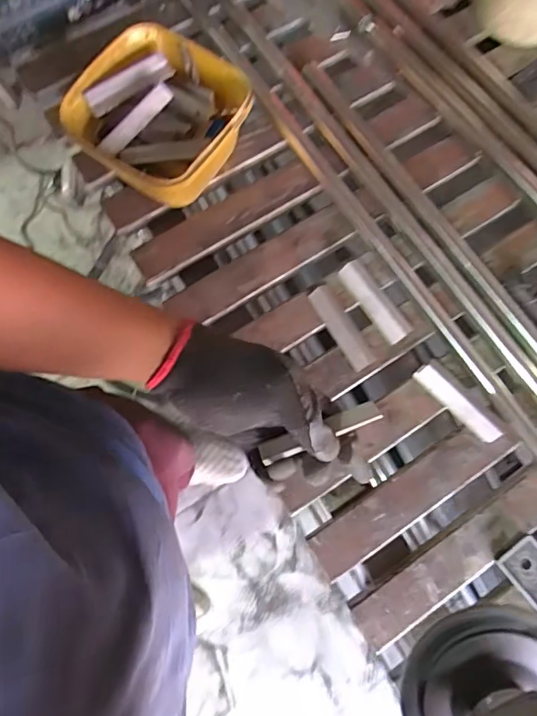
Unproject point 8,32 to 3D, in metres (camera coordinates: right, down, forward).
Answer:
(-0.321, -0.403, 0.615)

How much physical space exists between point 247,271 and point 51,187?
1197 mm

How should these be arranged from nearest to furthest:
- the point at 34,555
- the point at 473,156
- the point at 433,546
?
the point at 34,555 < the point at 433,546 < the point at 473,156

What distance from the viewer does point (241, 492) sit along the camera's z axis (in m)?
1.39

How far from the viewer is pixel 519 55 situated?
0.64 meters

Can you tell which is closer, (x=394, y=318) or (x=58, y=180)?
(x=394, y=318)

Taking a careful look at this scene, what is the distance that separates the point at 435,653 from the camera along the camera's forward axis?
26.6 cm

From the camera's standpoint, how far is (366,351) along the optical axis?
0.58m

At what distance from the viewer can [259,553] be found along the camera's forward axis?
1369 mm

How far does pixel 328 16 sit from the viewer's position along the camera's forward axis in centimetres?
67.8

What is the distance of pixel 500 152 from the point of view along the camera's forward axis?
0.61m

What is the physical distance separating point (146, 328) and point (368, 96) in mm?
458

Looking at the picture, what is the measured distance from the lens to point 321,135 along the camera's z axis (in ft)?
2.04

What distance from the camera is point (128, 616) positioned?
320mm

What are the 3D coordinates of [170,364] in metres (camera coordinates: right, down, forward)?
(-0.074, 0.004, 0.393)

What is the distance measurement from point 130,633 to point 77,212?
1.48 m

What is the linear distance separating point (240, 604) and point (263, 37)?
4.101ft

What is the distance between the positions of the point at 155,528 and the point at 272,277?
12.49 inches

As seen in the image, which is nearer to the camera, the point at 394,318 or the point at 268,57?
the point at 394,318

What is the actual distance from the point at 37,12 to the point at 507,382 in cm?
73.3

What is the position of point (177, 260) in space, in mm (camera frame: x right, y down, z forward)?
(-109, -118, 609)

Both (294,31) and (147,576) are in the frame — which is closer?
(147,576)

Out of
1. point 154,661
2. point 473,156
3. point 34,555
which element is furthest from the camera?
point 473,156
